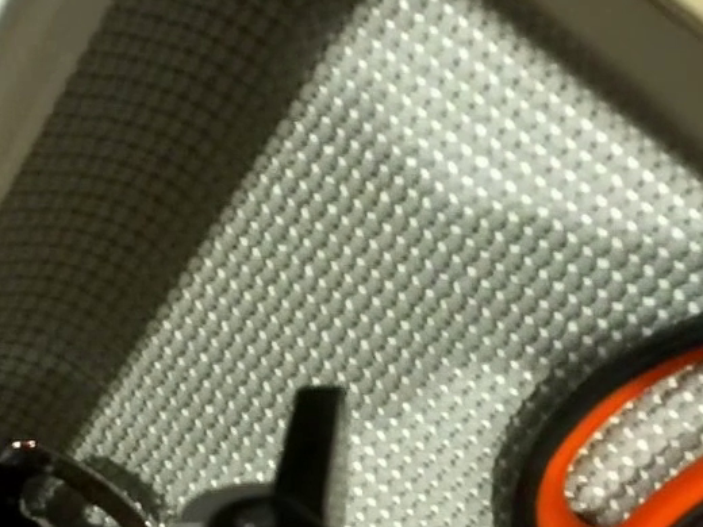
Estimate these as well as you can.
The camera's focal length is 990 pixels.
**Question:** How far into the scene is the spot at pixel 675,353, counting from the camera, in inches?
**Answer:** Close to 8.2in.

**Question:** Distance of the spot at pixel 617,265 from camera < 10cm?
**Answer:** No.

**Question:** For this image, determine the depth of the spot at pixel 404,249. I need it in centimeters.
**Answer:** 23.6cm or so.

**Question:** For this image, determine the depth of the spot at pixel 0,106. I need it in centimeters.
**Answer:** The camera is 20.1cm from the spot at pixel 0,106.

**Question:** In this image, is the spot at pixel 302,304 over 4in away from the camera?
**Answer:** Yes.

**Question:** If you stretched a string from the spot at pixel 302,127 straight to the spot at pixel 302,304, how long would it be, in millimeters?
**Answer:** Around 43mm, point to point.

